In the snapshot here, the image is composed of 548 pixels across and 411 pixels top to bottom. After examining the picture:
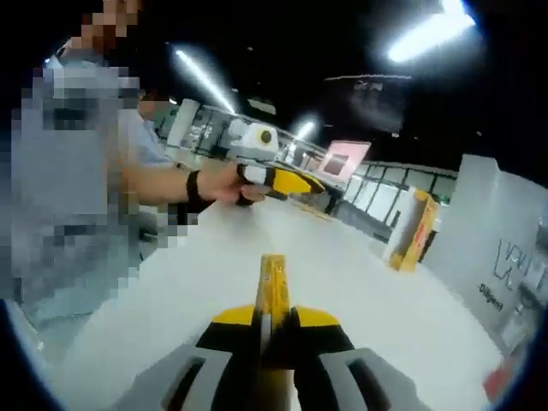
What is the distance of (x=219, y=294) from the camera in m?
0.118

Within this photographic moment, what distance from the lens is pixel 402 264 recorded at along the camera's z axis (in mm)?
399

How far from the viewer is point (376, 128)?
1.956 ft

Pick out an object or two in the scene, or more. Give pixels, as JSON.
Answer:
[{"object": "yellow coffee pouch", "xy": [273, 282]}]

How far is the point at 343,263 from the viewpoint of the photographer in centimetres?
28.9

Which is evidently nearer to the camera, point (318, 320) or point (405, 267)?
point (318, 320)

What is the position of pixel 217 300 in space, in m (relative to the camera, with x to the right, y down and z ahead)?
(-0.041, 0.054, 0.111)

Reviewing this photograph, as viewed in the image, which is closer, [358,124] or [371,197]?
[358,124]

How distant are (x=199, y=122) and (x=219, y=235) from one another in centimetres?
637.1

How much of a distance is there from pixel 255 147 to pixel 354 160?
605 mm

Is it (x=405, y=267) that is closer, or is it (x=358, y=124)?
(x=405, y=267)

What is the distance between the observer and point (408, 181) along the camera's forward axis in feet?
11.455

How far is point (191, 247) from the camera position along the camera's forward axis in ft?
0.519

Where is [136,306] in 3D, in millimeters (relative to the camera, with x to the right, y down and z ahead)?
(-80, 48, 71)

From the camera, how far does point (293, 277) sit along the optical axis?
185mm

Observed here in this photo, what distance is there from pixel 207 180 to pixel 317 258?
0.779 ft

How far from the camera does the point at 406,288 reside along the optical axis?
28.1cm

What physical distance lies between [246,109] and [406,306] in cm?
582.2
